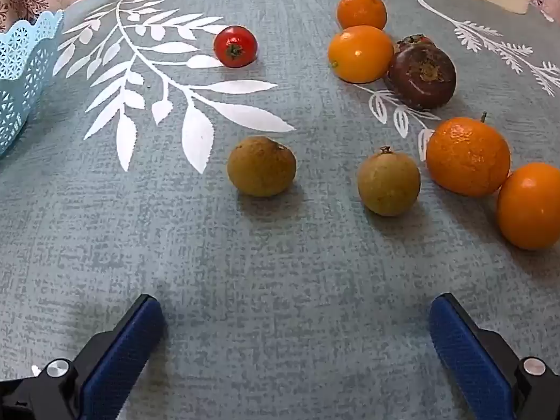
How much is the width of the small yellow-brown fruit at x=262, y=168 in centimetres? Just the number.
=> 2.8
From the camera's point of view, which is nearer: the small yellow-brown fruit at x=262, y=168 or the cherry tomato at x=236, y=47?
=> small yellow-brown fruit
